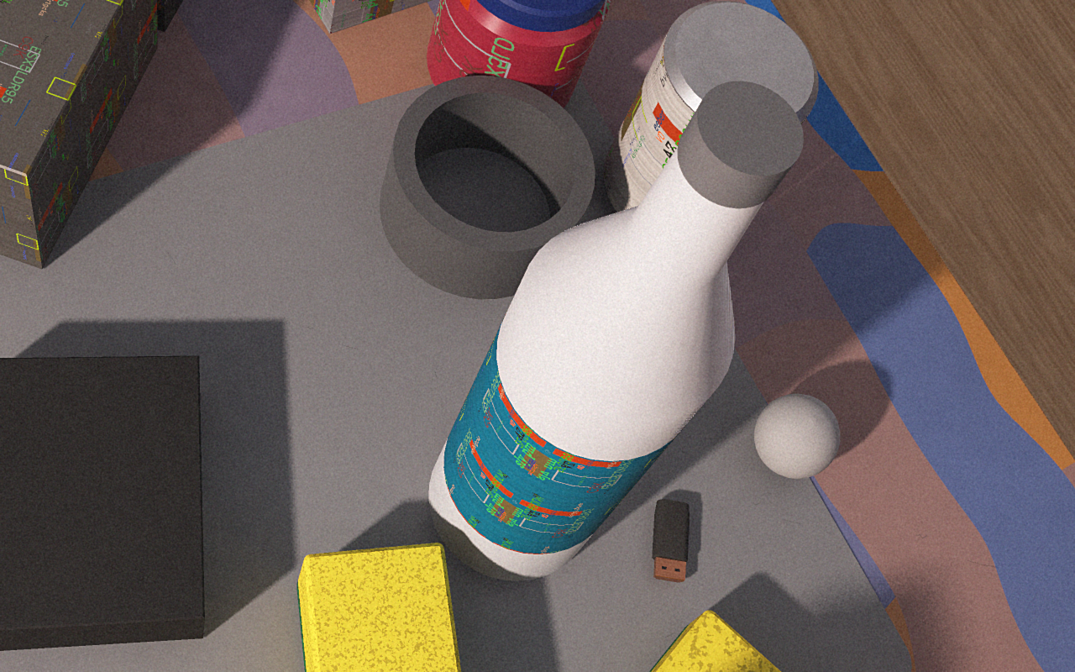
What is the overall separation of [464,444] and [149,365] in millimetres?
141

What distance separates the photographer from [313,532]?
2.018 ft

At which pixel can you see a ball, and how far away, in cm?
(797, 436), 64.8 cm

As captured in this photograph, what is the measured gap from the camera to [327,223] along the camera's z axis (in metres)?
0.682

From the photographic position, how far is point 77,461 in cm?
57.1

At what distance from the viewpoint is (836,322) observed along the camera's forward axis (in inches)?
28.57

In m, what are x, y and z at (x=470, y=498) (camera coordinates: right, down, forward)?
(-0.027, 0.065, 0.573)

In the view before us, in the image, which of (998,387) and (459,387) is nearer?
(459,387)

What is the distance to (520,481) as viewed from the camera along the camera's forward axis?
1.738 ft

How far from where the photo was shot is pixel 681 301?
0.432 meters

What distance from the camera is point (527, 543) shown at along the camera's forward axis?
0.578 meters

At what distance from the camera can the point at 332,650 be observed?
556 millimetres

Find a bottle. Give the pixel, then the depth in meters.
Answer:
(609, 348), 0.446 meters

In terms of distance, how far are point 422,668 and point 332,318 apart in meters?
0.178

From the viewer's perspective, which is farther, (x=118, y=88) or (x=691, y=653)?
(x=118, y=88)

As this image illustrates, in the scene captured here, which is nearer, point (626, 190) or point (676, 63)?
point (676, 63)

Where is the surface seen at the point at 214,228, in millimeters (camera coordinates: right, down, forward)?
(-151, -51, 667)

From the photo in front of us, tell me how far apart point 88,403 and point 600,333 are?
9.71 inches

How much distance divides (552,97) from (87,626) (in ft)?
1.094
